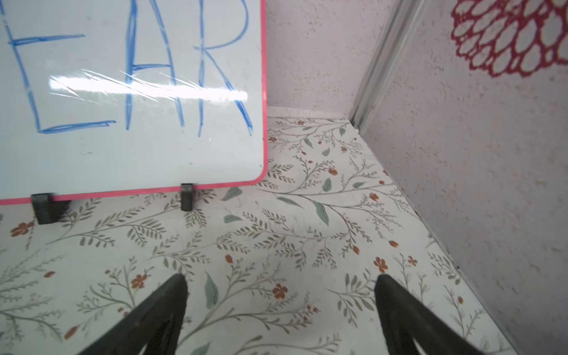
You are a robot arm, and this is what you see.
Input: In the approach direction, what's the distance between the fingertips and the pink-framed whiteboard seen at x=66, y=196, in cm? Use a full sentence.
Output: The along-axis distance from the fingertips to the pink-framed whiteboard seen at x=66, y=196 works out to 11.9 centimetres.
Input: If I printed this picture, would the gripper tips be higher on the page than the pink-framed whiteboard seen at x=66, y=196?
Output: No.
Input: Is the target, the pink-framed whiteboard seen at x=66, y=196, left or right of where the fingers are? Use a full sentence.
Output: To grasp the pink-framed whiteboard seen at x=66, y=196, the jaws have to slide left.
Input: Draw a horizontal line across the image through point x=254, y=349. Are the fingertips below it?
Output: No.
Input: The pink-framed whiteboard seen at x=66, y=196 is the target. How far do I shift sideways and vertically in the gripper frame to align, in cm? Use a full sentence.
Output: The gripper should go 23.6 centimetres to the left and 2.9 centimetres down.
